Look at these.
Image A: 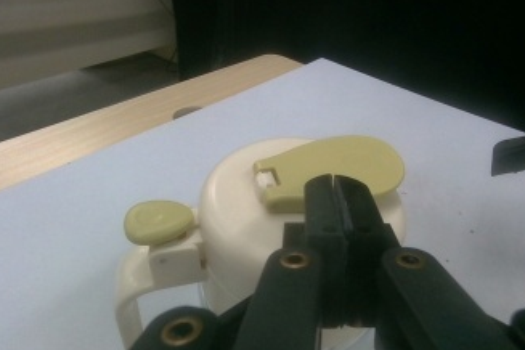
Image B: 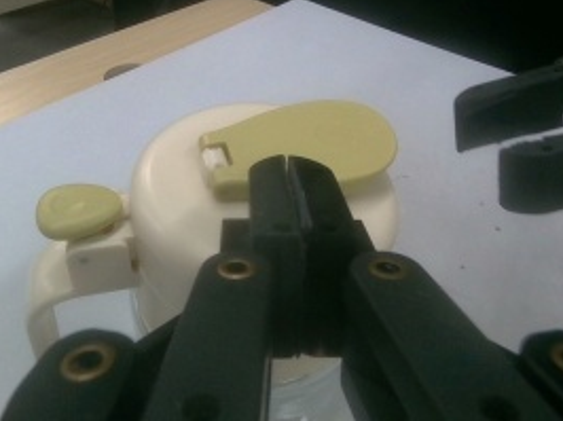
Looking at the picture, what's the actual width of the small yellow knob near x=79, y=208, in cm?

1.5 centimetres

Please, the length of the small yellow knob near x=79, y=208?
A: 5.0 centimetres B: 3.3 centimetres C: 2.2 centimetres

C

